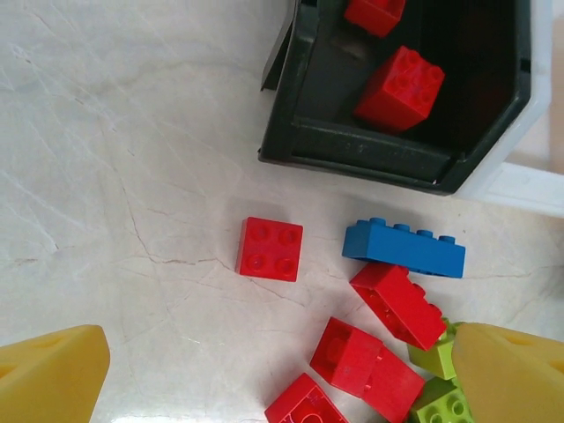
Question: Which way should a virtual pan shift the view, right or left, so that the long blue brick at pixel (371, 241) drifts toward the centre?
Answer: Right

Question: Suppose the picture is rotated 360 degrees. Which side of the gripper would the long blue brick at pixel (371, 241) then be on, right or left?
Answer: Right

Question: Suppose you tipped the photo onto its side so its top edge faced right. Which of the long blue brick at pixel (371, 241) or the lime green brick at pixel (441, 403) would sit nearer the left edge?
Answer: The lime green brick

Question: If the image is revealed gradually from the bottom up, which of the lime green brick at pixel (441, 403) or the long blue brick at pixel (371, 241) appears first?
Answer: The lime green brick

